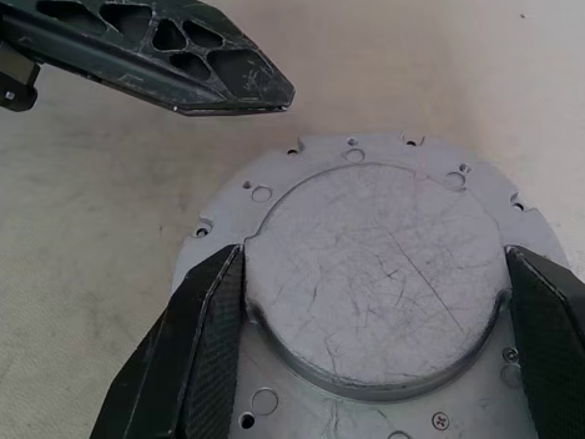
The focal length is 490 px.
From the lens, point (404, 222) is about 4 in away.
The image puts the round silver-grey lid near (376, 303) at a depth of 4 in.
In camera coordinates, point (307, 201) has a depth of 4 in.
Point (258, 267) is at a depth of 4 in.
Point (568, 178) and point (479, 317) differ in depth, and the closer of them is point (479, 317).
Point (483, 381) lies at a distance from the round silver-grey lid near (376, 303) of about 1 in.
